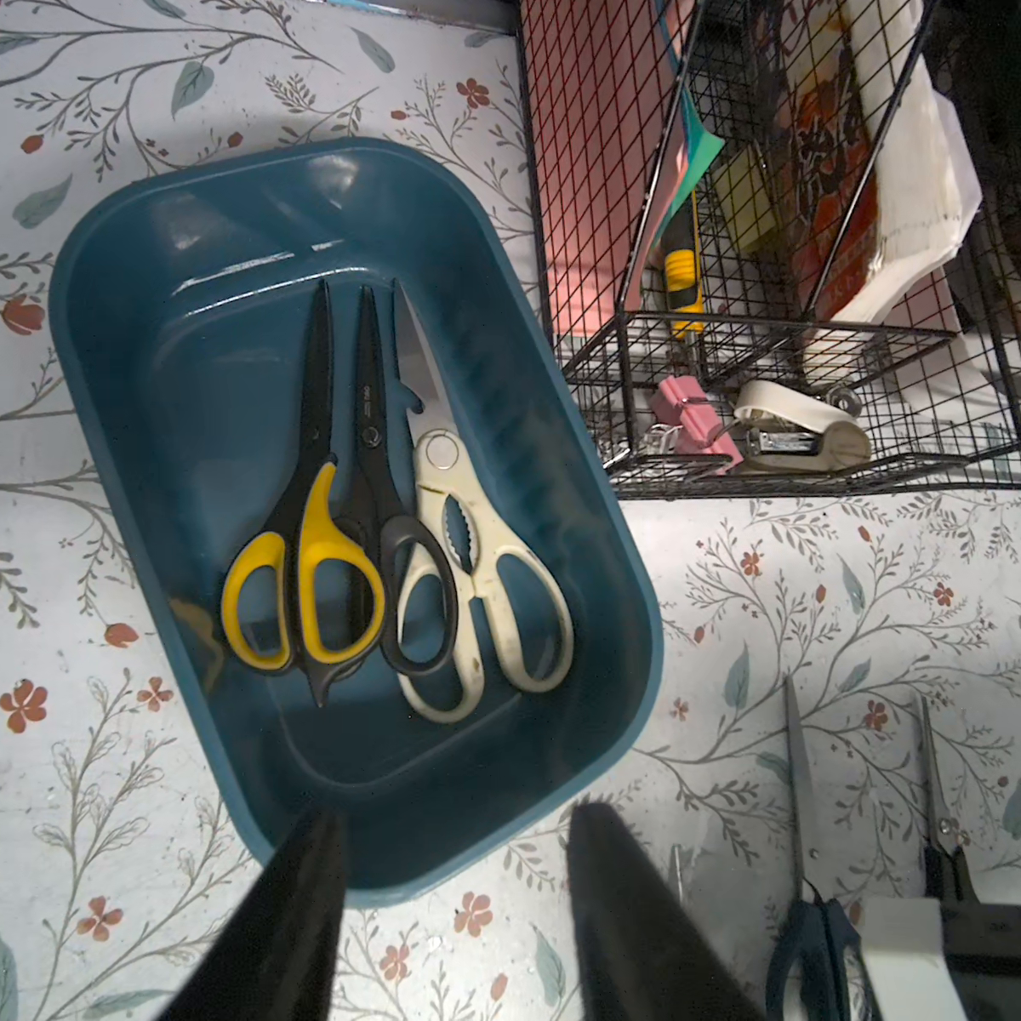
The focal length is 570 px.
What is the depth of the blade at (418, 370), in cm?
27.2
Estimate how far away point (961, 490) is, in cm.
34.6
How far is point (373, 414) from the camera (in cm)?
26.4
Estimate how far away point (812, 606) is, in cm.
31.7
